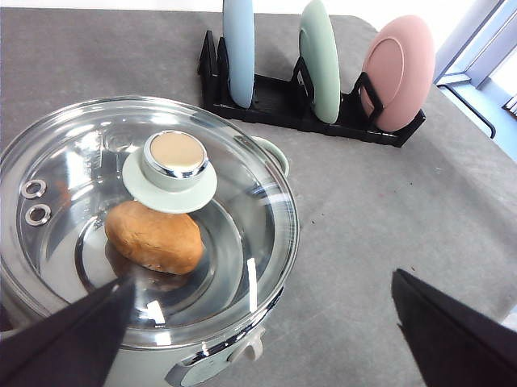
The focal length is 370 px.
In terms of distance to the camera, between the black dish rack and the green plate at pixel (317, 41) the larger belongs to the black dish rack.
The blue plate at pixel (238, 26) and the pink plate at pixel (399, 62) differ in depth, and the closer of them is the blue plate.
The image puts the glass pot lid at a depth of 328 mm.
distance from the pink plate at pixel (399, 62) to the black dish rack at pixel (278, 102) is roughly 215 mm
